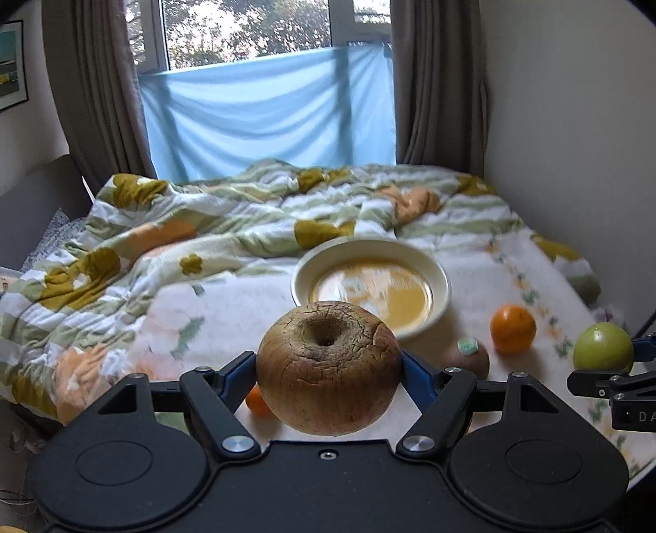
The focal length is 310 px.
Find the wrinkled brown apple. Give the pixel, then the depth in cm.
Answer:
(328, 365), 11.7 cm

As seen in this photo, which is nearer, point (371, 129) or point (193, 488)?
point (193, 488)

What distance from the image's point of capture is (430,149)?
132.2 centimetres

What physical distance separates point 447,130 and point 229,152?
109.7cm

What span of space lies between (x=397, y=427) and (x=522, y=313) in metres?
0.182

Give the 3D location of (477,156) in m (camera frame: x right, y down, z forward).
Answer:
(0.719, -0.632, 1.260)

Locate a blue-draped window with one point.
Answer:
(267,111)

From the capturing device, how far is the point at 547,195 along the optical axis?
861mm

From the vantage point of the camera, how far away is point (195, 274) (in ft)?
2.433

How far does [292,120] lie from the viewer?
1351mm

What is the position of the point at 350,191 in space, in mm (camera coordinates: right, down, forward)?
(79, -335, 1046)

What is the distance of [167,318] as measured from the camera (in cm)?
38.4

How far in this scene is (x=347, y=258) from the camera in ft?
1.448

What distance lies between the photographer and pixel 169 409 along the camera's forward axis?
0.087 m

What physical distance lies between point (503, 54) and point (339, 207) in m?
0.992

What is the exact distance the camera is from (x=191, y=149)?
137.1 cm

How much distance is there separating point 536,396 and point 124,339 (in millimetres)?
756

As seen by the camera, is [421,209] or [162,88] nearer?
[421,209]

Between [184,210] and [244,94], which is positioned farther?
[244,94]
